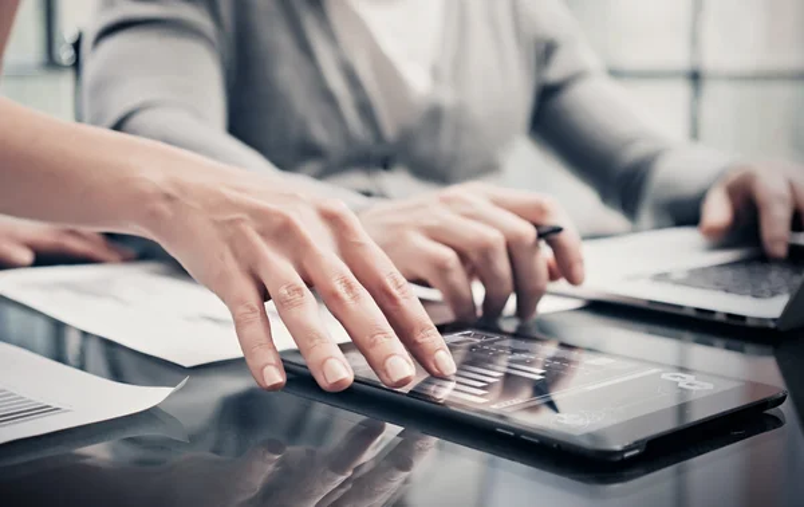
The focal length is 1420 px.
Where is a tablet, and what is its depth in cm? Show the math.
Location: (560, 392)
Edge pixels: (287, 368), (777, 404)
Apparent size = √((777 - 287)² + (404 - 368)²) = 491 px
True size ≈ 20.7 cm
Distance = focal length · true size / apparent size = 1420 · 20.7 / 491 = 59.9 cm
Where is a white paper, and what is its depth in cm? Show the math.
Location: (511, 305)
Edge pixels: (413, 291), (586, 305)
Apparent size = √((586 - 413)² + (305 - 291)²) = 174 px
True size ≈ 10.1 cm
Distance = focal length · true size / apparent size = 1420 · 10.1 / 174 = 82.4 cm
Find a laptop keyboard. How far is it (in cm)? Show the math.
Location: (743, 278)
Edge pixels: (651, 278), (803, 278)
Apparent size = 803 - 651 = 152 px
True size ≈ 8.9 cm
Distance = focal length · true size / apparent size = 1420 · 8.9 / 152 = 83.1 cm
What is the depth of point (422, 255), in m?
0.758
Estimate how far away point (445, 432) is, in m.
0.579
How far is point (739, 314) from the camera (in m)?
0.749
